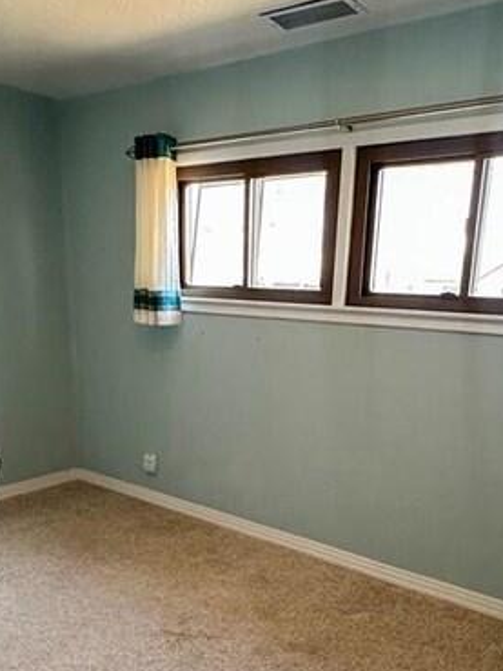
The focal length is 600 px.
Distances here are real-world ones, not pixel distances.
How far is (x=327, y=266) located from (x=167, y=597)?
5.70ft

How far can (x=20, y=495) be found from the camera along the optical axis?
3.86 m

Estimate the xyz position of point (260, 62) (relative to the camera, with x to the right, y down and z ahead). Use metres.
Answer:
(0.04, -1.25, 3.33)

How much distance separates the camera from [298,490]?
3.12 meters

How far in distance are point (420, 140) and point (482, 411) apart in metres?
1.17

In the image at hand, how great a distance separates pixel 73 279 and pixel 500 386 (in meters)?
2.86

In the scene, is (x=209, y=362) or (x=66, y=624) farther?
(x=209, y=362)

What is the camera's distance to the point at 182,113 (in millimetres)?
3635

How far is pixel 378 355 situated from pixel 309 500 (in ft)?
2.77

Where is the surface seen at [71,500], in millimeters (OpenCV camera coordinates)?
(-1174, 1104, 3795)

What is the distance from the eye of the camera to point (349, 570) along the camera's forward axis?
2880 millimetres

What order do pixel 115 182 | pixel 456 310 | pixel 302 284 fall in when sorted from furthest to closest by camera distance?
1. pixel 115 182
2. pixel 302 284
3. pixel 456 310

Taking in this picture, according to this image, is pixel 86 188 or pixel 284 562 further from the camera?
pixel 86 188

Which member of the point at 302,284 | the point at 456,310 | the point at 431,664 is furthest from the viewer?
the point at 302,284

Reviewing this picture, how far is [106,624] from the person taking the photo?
2.30 m

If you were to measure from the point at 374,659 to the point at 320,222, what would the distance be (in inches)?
80.0

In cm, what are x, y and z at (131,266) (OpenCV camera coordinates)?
(-73, -36, 388)

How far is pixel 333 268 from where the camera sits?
303cm

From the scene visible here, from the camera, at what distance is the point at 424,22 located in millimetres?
2818

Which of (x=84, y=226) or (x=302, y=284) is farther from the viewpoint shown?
(x=84, y=226)

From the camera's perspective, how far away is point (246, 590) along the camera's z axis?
2642 millimetres

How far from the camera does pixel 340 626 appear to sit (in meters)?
2.34

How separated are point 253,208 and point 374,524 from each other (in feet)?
5.76
